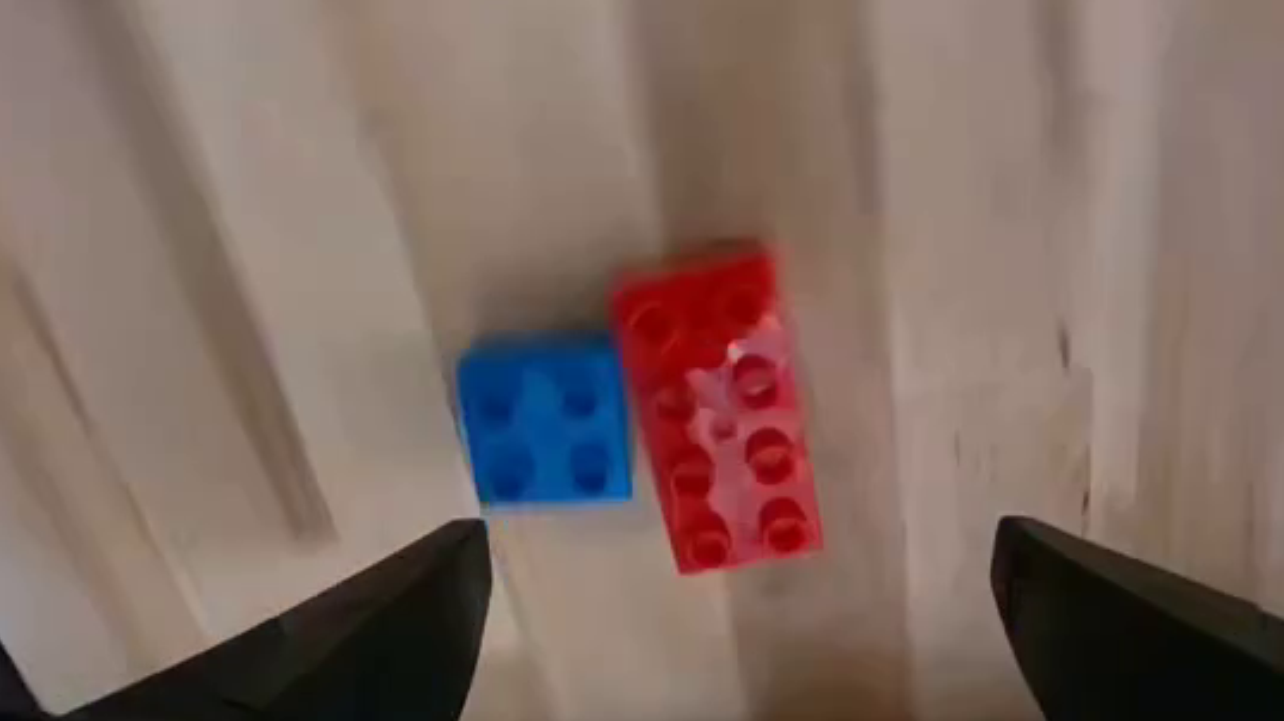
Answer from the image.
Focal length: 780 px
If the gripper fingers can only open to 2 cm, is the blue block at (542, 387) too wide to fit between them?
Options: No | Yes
Yes
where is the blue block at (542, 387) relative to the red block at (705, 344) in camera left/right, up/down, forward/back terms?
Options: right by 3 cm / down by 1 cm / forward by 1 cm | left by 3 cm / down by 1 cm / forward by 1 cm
left by 3 cm / down by 1 cm / forward by 1 cm
